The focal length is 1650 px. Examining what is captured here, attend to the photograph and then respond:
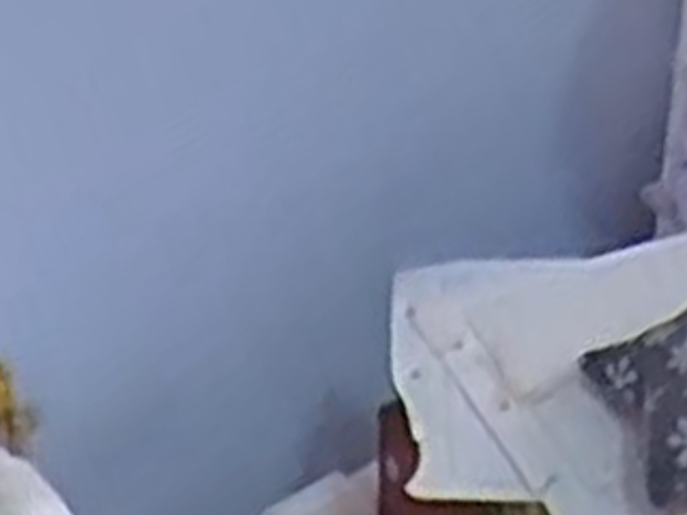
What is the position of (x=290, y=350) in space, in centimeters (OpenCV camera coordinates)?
(-3.0, 5.3, 93.8)

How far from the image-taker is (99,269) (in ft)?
3.12

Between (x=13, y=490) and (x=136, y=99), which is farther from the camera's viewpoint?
(x=136, y=99)

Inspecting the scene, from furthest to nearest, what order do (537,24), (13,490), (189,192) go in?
1. (189,192)
2. (537,24)
3. (13,490)

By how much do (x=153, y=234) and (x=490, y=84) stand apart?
21.5 centimetres

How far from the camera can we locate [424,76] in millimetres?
886

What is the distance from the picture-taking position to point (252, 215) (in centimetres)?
93.6

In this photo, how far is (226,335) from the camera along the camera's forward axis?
941 millimetres

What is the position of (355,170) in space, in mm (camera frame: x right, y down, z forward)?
(7, -48, 916)

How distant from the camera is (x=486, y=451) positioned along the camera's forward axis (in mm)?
650

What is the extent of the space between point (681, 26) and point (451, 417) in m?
0.27

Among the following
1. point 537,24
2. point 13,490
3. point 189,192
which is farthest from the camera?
point 189,192

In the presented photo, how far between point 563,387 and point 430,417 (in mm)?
56

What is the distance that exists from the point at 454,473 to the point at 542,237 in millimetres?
279

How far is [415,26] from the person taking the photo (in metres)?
0.88

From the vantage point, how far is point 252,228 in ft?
3.07

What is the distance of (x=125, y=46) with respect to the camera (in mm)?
923

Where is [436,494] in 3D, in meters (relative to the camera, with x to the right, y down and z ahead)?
(0.036, 0.091, 0.635)

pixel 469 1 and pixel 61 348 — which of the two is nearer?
pixel 469 1

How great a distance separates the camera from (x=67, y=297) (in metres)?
0.95

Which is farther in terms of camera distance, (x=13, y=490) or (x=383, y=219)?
(x=383, y=219)

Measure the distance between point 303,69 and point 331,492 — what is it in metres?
0.27

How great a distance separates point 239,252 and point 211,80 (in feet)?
0.32
